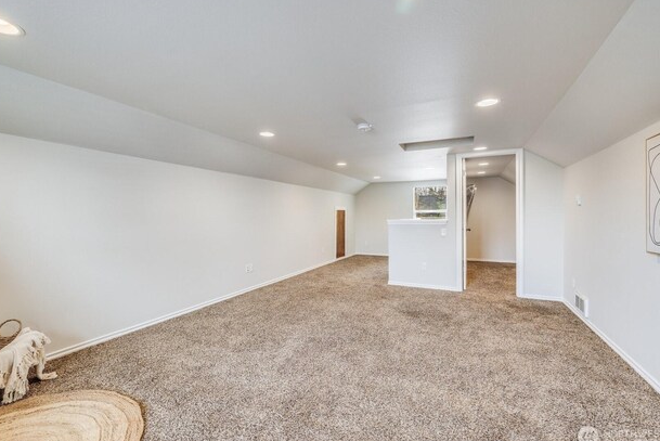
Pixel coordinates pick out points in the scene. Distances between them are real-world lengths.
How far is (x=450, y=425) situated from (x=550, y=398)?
834 mm

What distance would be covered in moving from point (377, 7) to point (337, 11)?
7.4 inches

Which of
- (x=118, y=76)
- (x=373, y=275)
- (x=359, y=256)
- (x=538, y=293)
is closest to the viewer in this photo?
(x=118, y=76)

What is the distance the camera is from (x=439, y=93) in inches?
90.1

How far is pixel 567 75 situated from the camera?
76.8 inches

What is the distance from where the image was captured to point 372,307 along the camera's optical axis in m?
4.04

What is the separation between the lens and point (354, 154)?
14.9ft

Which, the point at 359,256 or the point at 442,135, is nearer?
the point at 442,135

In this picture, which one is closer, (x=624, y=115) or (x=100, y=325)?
(x=624, y=115)

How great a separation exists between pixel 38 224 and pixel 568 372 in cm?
475

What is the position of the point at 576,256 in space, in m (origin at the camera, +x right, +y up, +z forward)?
(3.20, -0.47, 3.66)

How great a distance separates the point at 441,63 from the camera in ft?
5.98

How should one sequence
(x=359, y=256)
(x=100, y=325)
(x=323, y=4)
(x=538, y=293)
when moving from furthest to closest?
1. (x=359, y=256)
2. (x=538, y=293)
3. (x=100, y=325)
4. (x=323, y=4)

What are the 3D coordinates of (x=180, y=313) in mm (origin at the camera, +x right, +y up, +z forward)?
(-1994, -1242, 3759)

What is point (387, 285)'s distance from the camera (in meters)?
5.27

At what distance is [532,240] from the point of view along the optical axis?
4323 mm

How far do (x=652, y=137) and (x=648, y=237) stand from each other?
29.4 inches

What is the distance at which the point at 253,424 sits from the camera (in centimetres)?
176

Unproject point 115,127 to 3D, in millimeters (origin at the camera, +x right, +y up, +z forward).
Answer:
(-2067, 897, 2716)

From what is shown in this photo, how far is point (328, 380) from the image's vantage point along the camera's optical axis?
2.22 metres

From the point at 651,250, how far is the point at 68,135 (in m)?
4.95

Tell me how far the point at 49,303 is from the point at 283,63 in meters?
3.03
